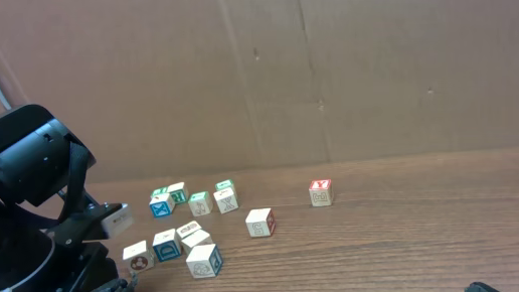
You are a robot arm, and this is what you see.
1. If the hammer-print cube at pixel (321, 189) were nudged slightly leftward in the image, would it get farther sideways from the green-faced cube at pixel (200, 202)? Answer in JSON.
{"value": "no"}
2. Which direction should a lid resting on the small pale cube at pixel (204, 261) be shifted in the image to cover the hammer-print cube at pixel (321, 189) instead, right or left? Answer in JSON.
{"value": "right"}
